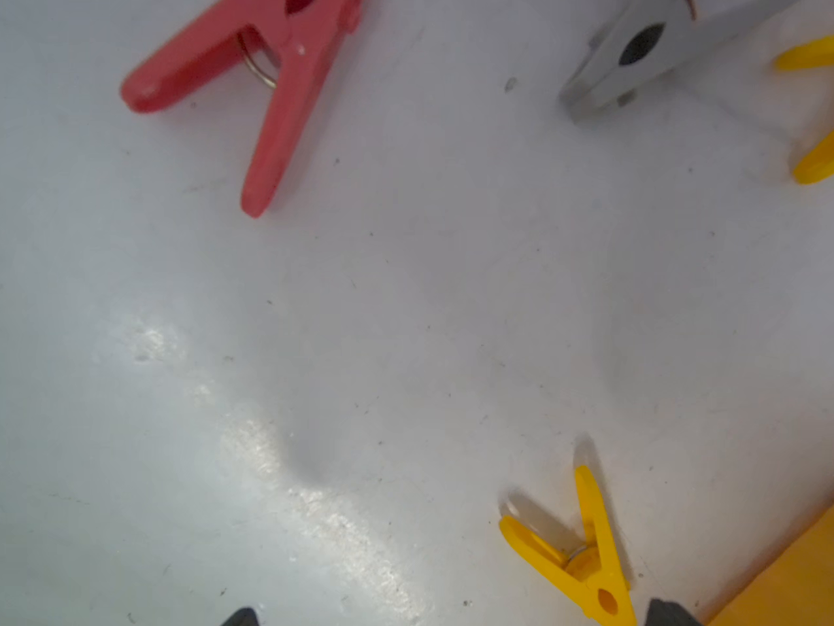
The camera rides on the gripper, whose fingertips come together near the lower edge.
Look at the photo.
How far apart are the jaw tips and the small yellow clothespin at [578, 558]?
I'd put it at 0.062 m.
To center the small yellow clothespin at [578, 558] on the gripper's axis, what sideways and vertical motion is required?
It's 0.044 m right and 0.024 m down.
